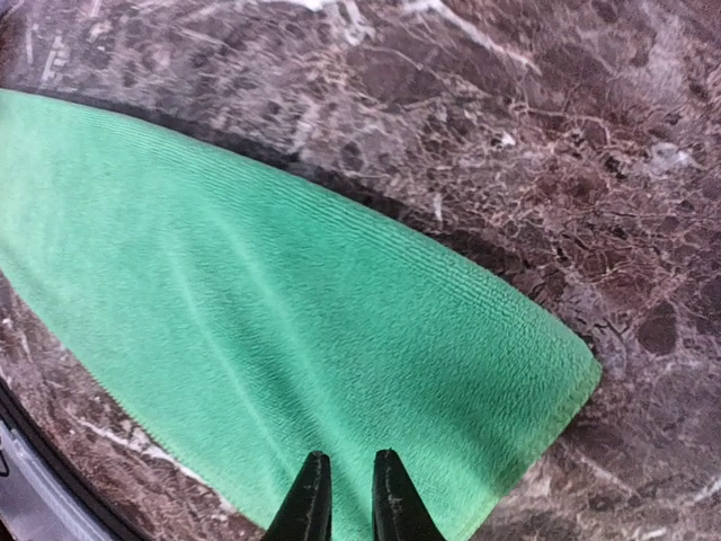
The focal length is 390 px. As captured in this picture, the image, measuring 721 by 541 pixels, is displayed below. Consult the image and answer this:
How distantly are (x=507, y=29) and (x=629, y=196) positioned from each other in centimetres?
6.7

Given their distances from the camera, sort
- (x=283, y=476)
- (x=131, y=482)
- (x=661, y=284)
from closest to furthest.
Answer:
(x=661, y=284), (x=283, y=476), (x=131, y=482)

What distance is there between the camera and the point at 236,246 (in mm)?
141

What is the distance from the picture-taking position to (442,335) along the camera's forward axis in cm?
11.6

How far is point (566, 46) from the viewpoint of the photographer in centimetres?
9.7

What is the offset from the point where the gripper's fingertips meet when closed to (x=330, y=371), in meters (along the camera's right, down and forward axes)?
(-0.007, -0.017, 0.037)

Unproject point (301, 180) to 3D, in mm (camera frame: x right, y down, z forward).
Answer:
(-17, -31, 130)

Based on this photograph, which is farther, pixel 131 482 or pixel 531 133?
pixel 131 482

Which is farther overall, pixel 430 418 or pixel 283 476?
pixel 283 476

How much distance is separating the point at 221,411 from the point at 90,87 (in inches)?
8.09

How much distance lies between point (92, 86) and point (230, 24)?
11.2 centimetres

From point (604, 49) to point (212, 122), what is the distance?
0.15m

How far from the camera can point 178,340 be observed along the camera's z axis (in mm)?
162

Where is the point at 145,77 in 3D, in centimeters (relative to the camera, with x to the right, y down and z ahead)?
(-10.5, -10.0, 16.3)

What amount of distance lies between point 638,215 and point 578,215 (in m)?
0.02

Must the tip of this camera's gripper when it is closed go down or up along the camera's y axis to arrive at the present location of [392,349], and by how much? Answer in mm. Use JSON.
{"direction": "up", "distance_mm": 27}

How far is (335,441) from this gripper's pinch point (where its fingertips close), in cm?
4.1

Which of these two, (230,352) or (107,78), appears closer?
(230,352)

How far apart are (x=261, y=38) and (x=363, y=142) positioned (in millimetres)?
67

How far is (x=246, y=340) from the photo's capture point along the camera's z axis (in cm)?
14.4

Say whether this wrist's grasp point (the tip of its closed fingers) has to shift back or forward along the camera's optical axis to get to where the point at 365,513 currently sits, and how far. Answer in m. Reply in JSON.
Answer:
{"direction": "back", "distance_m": 0.029}

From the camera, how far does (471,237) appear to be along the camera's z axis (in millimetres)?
116

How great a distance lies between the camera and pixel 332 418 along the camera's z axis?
0.13m

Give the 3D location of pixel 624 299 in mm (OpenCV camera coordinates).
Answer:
(86, 9, 99)

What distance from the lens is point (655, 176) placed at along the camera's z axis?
0.301ft

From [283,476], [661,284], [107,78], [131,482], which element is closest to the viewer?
[661,284]

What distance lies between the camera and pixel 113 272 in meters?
0.18
